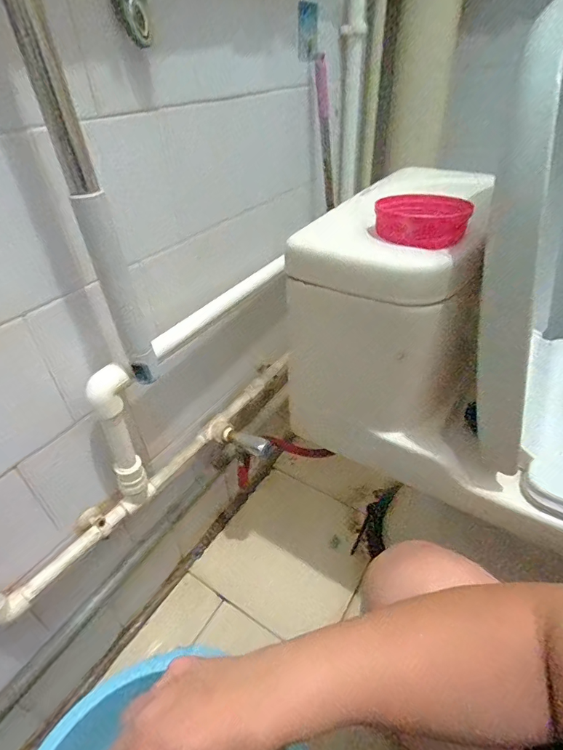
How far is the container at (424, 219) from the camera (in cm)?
42.0
